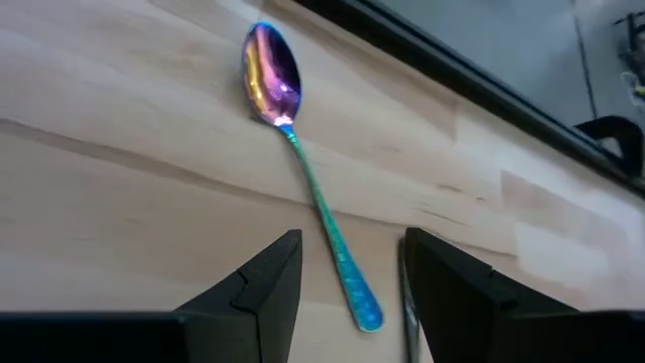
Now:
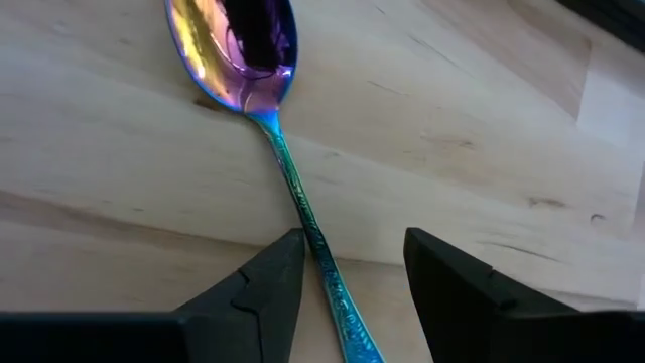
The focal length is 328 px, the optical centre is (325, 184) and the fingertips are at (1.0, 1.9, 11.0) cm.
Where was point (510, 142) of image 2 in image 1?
[421, 152]
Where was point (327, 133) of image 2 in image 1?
[320, 138]
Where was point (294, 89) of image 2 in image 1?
[301, 112]
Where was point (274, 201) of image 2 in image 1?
[293, 173]
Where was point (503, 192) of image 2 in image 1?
[422, 180]
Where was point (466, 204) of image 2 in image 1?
[402, 185]
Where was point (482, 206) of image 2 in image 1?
[412, 187]
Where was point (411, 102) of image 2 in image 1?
[362, 125]
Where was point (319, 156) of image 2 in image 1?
[317, 151]
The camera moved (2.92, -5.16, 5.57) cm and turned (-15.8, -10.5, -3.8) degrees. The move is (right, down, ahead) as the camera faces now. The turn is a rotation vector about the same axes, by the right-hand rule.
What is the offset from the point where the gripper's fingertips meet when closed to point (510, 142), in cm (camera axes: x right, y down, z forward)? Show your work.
Same point in image 1: (421, 152)
Lens distortion: small
Corrected for the turn = (421, 152) rotated by (15.8, 10.5, 3.8) degrees = (506, 59)
Disparity in y = 59 - 142 = -83 px
Pixels from centre = 59 - 184 = -125 px
Depth = (focal length * move down - pixels from centre * move ahead) / disparity = (328 * (-5.16) - (-125) * 5.57) / (-83) = (-1692.48 - (-696.25)) / (-83) = -996.23 / (-83) = 12.0 cm
Right of the camera = (x - centre x) * depth / focal length = (510 - 325) * 12.0 / 328 = 6.8 cm
Down from the camera = (y - centre y) * depth / focal length = (142 - 184) * 12.0 / 328 = -1.5 cm
From the fingertips = (right, down, depth) - fingertips = (6.8, -1.5, 12.0) - (1.0, 1.9, 11.0) = (5.8, -3.4, 1.0) cm
If I closed now, would that point be between the fingertips? no
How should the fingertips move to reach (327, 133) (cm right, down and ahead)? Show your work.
Same point in image 1: (320, 138)
Lens distortion: small
Corrected for the turn = (320, 138) rotated by (15.8, 10.5, 3.8) degrees = (390, 40)
Disparity in y = 40 - 133 = -93 px
Pixels from centre = 40 - 184 = -144 px
Depth = (focal length * move down - pixels from centre * move ahead) / disparity = (328 * (-5.16) - (-144) * 5.57) / (-93) = (-1692.48 - (-802.08)) / (-93) = -890.4 / (-93) = 9.6 cm
Right of the camera = (x - centre x) * depth / focal length = (327 - 325) * 9.6 / 328 = 0.1 cm
Down from the camera = (y - centre y) * depth / focal length = (133 - 184) * 9.6 / 328 = -1.5 cm
From the fingertips = (right, down, depth) - fingertips = (0.1, -1.5, 9.6) - (1.0, 1.9, 11.0) = (-0.9, -3.4, -1.4) cm
If I closed now, would that point be between the fingertips? no
